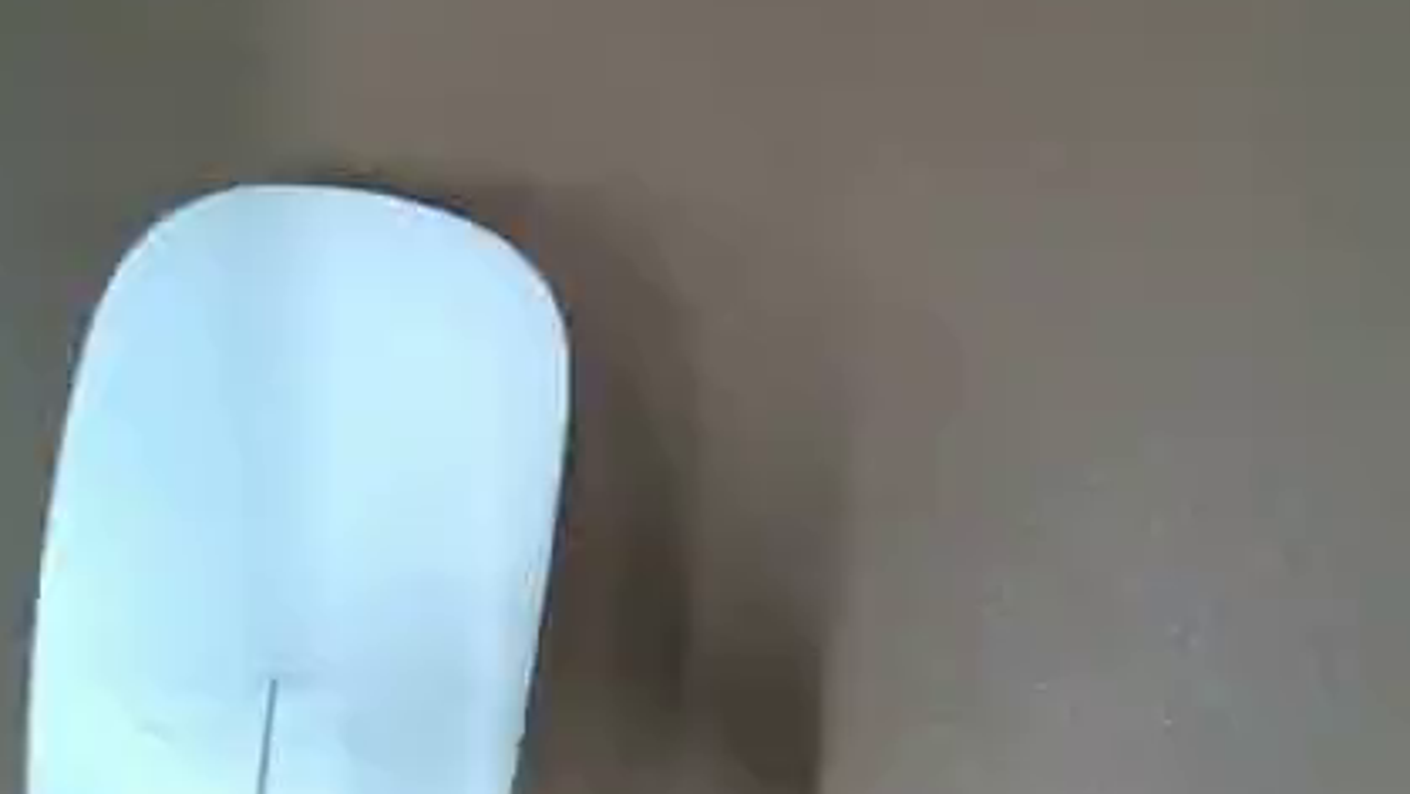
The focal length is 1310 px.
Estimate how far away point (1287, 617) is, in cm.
17.3
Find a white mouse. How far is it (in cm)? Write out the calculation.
Location: (297, 624)
Edge pixels: (39, 582), (538, 660)
Size in the image = sqrt((538 - 39)^2 + (660 - 582)^2) = 505 px
Real size: about 5.8 cm
Distance = focal length * real size / size in the image = 1310 * 5.8 / 505 = 15.0 cm
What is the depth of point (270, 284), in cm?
14.8
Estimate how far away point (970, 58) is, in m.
0.161
